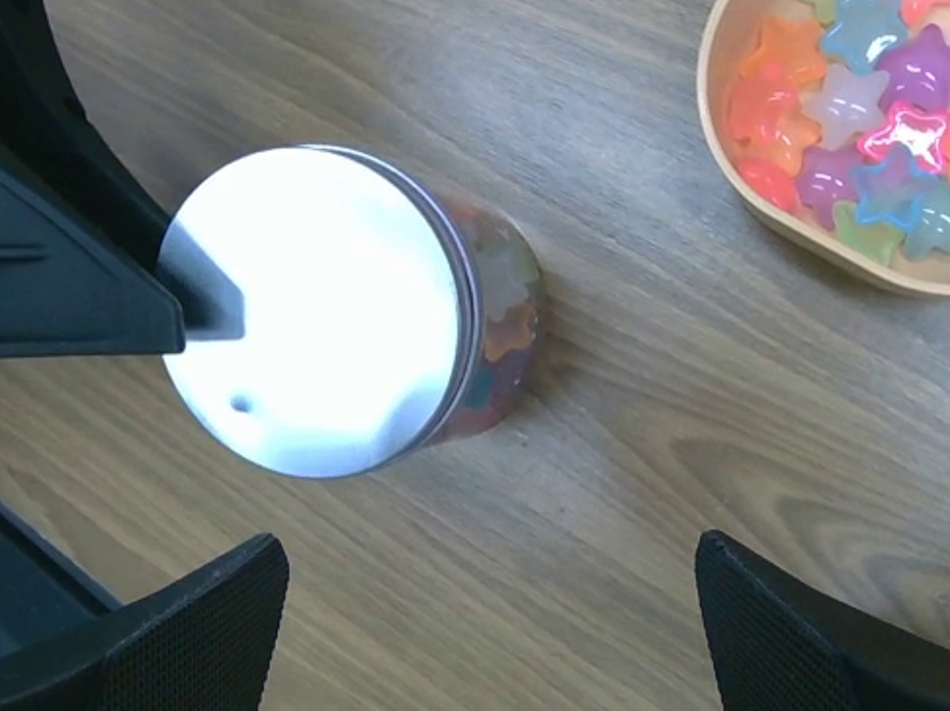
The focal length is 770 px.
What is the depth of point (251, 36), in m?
0.271
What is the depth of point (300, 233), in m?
0.178
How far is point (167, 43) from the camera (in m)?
0.283
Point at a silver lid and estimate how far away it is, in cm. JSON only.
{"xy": [327, 366], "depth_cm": 18.4}
